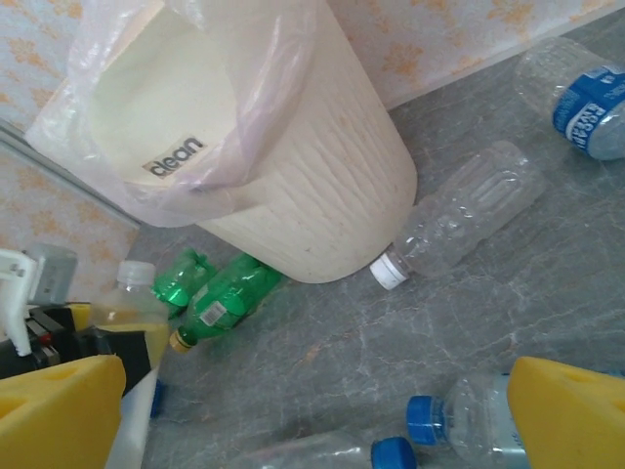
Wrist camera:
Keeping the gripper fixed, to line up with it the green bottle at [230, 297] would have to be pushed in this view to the right.
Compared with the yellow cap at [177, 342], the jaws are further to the right in the image.
